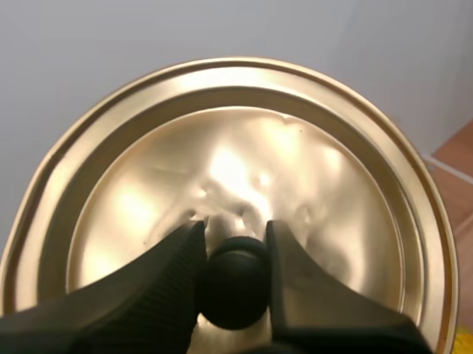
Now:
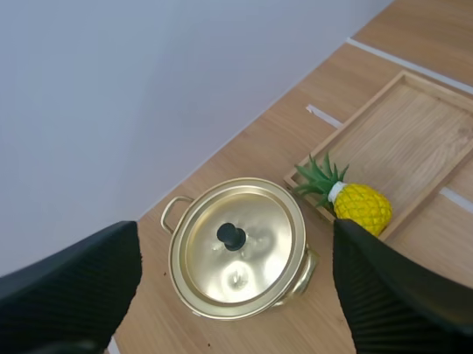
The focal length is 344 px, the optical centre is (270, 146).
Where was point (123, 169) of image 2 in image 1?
hidden
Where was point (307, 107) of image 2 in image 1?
hidden
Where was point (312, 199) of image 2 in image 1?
out of view
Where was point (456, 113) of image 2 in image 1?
out of view
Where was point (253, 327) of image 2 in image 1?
out of view
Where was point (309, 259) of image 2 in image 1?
out of view
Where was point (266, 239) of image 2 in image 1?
out of view
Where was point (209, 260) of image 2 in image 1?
out of view
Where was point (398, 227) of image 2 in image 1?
out of view
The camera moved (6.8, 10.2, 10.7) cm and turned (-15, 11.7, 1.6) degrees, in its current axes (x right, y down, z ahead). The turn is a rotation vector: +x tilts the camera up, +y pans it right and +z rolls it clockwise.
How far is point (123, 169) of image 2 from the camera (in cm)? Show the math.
Same point in image 1: hidden, so can't triangulate
Depth ≈ 49.2 cm
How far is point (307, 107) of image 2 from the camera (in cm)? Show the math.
Same point in image 1: hidden, so can't triangulate
Depth ≈ 58.8 cm
